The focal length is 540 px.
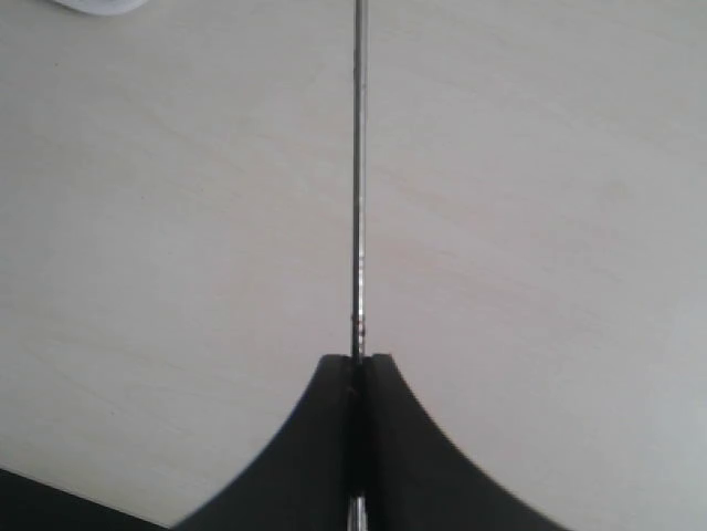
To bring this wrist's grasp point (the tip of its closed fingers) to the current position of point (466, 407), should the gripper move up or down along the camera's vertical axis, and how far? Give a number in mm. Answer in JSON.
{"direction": "down", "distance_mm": 48}

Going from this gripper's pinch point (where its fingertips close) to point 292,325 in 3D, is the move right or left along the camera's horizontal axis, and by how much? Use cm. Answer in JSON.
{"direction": "left", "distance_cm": 3.2}

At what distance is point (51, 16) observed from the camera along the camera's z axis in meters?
0.274

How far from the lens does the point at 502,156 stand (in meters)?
0.273

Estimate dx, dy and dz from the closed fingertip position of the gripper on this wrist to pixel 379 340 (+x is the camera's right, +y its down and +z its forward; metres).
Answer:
(0.012, 0.015, 0.154)

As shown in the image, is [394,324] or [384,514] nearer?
[384,514]

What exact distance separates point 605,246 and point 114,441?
0.265 meters

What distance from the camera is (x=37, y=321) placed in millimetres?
275

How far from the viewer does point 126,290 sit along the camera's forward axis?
0.275 meters

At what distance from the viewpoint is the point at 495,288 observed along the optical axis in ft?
0.899

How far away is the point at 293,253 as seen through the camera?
27.4 cm

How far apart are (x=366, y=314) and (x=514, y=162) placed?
0.107m

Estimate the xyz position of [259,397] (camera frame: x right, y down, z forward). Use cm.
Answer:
(-4.7, 7.7, 27.5)

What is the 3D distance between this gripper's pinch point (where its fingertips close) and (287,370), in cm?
16.1

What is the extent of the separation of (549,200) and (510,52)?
76mm

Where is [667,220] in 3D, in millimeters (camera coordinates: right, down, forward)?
(157, -12, 274)

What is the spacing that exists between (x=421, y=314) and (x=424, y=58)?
0.128m

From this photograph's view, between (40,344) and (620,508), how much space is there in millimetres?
301

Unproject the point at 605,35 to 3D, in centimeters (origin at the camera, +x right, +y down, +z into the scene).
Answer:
(12.6, -10.4, 27.3)

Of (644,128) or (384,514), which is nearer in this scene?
(384,514)

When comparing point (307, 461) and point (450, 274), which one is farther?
point (450, 274)

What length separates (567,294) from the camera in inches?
10.79

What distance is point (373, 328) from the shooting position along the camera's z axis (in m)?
0.274

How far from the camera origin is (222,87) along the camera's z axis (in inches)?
10.77

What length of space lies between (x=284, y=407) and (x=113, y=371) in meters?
0.088
